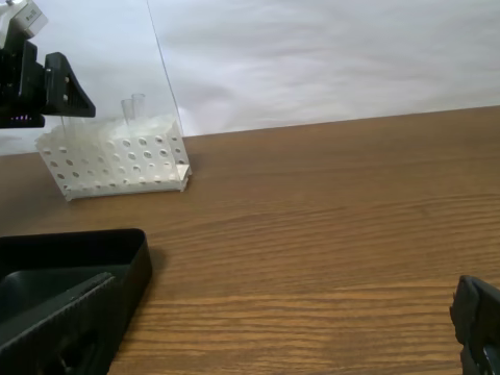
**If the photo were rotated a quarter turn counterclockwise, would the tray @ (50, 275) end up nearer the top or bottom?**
bottom

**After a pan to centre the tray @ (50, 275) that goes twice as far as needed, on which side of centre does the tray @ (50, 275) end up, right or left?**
right

